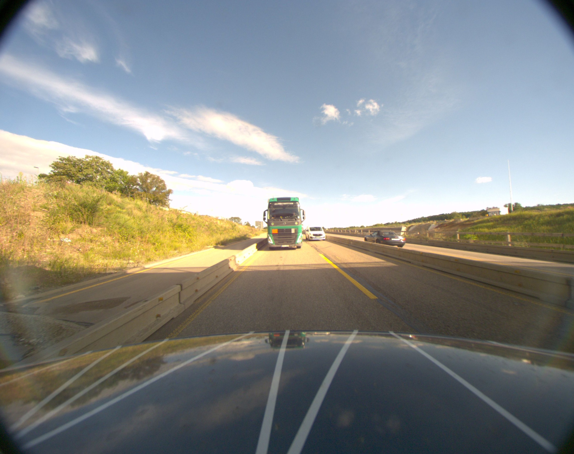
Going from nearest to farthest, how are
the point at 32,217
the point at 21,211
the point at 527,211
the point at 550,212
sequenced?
the point at 32,217
the point at 21,211
the point at 550,212
the point at 527,211

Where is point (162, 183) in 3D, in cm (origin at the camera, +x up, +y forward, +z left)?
(1285, 5680, 3540)

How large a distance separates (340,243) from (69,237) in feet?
60.3

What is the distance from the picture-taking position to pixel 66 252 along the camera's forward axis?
9.53m

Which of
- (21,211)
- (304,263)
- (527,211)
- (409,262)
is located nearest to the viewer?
(409,262)

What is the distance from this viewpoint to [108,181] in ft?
172

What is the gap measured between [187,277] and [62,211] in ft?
35.9

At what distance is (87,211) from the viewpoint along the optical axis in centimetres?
1220

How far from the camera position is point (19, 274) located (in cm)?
642

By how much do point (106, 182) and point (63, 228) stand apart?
58.2 m

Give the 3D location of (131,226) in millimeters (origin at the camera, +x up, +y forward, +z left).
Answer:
(211, 14542, 11284)

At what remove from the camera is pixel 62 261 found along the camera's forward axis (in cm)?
829

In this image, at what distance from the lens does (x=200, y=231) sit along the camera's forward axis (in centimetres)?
2386

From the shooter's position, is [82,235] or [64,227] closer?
[64,227]

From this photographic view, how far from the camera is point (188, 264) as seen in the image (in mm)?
10012

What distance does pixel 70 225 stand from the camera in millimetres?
11704

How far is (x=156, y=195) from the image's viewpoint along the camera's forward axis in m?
56.5

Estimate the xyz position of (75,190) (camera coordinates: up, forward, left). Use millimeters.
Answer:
(2827, 14558, 15343)

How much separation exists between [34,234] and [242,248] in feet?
37.4

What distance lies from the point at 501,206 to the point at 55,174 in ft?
418

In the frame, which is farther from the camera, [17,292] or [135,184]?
[135,184]

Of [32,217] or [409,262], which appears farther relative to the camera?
[32,217]

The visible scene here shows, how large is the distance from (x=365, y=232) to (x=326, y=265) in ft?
88.5
